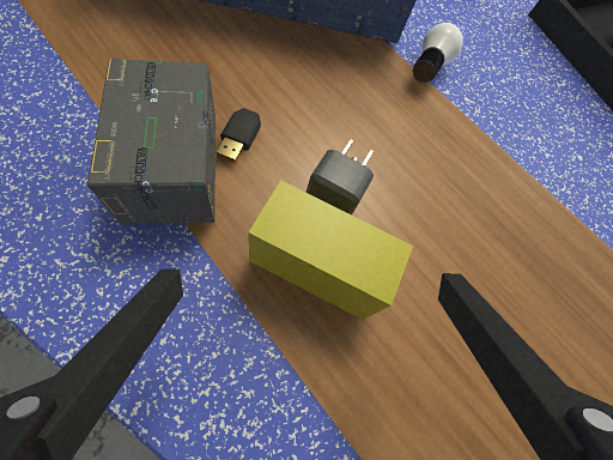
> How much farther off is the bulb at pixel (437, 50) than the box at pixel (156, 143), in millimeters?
roughly 82 mm
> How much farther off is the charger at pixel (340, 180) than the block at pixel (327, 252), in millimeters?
roughly 23 mm
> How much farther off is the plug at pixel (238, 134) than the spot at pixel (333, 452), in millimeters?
roughly 47 mm
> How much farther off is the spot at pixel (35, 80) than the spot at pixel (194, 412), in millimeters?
roughly 55 mm
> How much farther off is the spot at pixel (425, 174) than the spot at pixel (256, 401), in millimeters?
roughly 63 mm
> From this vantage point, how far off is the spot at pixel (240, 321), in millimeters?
roughly 170 mm
